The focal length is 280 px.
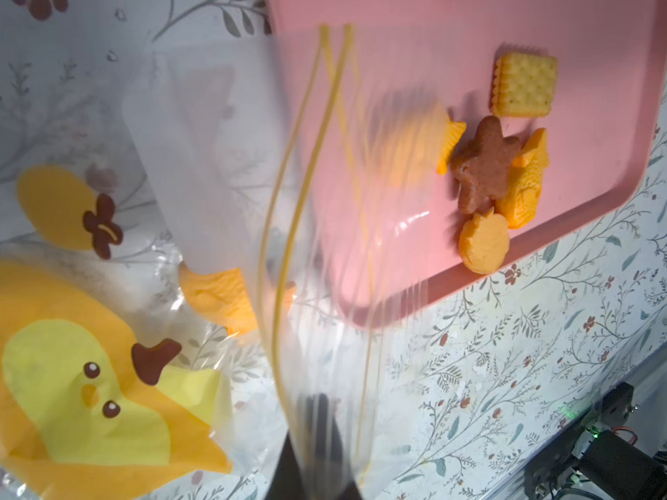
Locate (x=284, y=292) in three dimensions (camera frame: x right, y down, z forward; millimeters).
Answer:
(-28, 22, 154)

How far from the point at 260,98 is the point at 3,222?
4.39 inches

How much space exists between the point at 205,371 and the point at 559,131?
286mm

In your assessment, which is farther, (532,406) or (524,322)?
(532,406)

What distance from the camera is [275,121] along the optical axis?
0.432ft

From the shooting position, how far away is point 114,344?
4.20 inches

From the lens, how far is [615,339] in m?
0.37

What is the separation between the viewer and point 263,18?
120mm

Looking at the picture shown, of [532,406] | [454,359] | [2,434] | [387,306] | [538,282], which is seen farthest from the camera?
[532,406]

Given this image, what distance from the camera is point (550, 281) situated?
0.899 feet

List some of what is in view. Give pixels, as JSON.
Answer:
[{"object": "resealable bag", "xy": [209, 181]}]

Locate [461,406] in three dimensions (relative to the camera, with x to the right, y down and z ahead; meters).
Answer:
(0.114, 0.132, 0.263)

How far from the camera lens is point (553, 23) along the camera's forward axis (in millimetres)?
192

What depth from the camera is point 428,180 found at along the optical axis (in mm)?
178

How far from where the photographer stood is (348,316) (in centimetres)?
17.6

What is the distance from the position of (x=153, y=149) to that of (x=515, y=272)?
27.1 cm

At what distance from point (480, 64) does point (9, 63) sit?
0.22m

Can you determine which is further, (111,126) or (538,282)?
(538,282)
